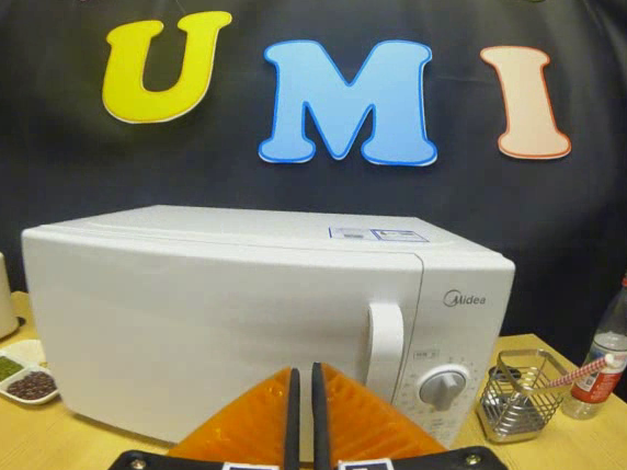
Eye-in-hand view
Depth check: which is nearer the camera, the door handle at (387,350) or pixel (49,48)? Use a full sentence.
From the camera's viewpoint, the closer of the door handle at (387,350) and pixel (49,48) is the door handle at (387,350).
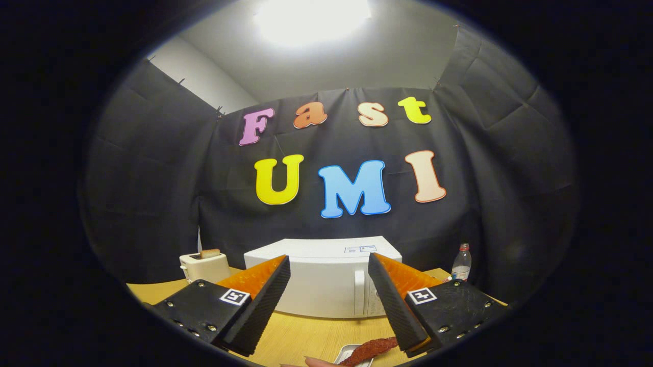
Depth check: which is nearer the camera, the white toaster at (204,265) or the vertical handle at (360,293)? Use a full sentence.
From the camera's viewpoint, the closer of the white toaster at (204,265) and the vertical handle at (360,293) is the vertical handle.
